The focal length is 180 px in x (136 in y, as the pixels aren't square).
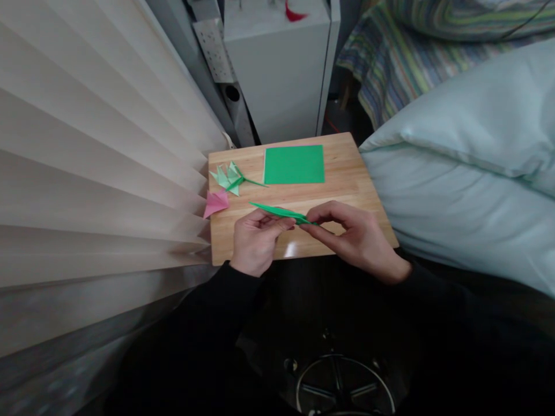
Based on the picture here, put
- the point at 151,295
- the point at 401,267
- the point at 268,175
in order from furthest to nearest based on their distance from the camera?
the point at 268,175, the point at 151,295, the point at 401,267

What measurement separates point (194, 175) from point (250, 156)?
6.33 inches

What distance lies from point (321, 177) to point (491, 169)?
28.3cm

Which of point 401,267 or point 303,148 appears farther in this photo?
point 303,148

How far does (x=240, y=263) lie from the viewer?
0.748ft

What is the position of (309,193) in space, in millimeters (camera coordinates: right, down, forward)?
(78, -48, 444)

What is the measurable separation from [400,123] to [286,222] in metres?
0.359

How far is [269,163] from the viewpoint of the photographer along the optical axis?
485mm

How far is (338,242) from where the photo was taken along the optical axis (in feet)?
0.703

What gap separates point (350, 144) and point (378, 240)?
38.5 centimetres

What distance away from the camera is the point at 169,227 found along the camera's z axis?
13.57 inches

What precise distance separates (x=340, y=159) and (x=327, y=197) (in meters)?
0.138

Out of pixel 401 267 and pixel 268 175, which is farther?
pixel 268 175

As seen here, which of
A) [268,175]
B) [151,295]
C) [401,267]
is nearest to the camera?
[401,267]

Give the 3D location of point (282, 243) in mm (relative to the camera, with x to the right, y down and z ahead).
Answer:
(12, 109, 425)

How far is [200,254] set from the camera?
500 millimetres

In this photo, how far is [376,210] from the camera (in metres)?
0.410

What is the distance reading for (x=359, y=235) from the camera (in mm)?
204

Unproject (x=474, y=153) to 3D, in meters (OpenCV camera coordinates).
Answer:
(0.311, -0.115, 0.294)

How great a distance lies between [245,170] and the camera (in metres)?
0.485

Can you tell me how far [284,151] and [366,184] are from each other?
236mm

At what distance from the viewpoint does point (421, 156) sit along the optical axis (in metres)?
0.378
